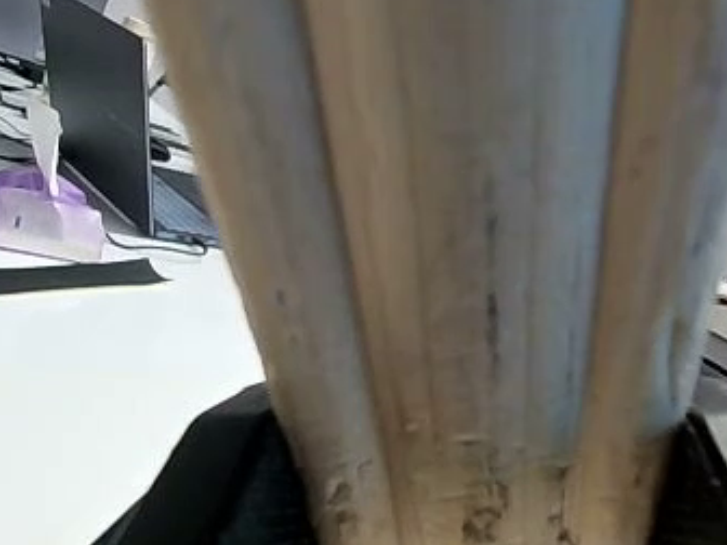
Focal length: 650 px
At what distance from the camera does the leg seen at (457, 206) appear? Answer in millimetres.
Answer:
Estimated at 53 millimetres.
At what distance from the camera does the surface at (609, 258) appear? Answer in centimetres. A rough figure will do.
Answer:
Depth: 5 centimetres.
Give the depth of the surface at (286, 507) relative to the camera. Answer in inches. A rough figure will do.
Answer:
3 inches from the camera.
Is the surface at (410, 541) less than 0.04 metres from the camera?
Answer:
no
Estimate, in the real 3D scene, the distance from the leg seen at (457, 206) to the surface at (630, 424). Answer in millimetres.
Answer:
My estimate is 31 millimetres.
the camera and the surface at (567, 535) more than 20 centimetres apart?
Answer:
no
